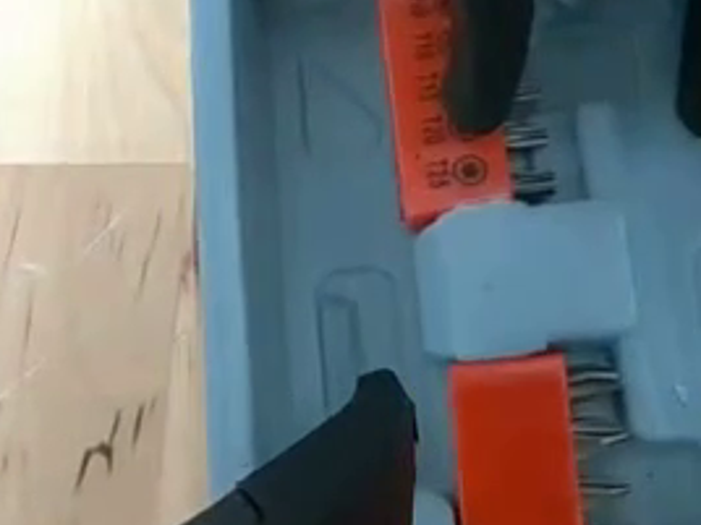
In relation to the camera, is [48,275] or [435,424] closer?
[435,424]

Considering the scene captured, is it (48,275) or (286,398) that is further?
(48,275)

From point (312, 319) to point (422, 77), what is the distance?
42 millimetres

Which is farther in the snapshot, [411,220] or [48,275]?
[48,275]

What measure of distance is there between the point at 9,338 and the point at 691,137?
120mm

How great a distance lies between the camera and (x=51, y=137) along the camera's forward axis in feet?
0.55

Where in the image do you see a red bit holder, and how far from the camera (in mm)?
[422, 90], 135 mm

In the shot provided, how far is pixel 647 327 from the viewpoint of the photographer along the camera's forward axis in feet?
0.40

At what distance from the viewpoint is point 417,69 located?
0.14m

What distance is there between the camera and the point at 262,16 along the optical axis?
151mm

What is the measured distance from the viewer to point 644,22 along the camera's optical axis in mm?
137

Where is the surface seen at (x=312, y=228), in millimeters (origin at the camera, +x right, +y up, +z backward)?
(-5, 5, -139)

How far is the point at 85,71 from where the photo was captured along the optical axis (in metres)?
0.17

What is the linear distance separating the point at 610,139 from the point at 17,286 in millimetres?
105

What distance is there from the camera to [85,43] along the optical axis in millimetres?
170

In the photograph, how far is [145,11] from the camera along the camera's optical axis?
17.0 cm

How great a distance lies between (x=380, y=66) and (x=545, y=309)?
2.01 inches

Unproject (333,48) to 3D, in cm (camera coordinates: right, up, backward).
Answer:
(-0.2, 3.6, -14.7)
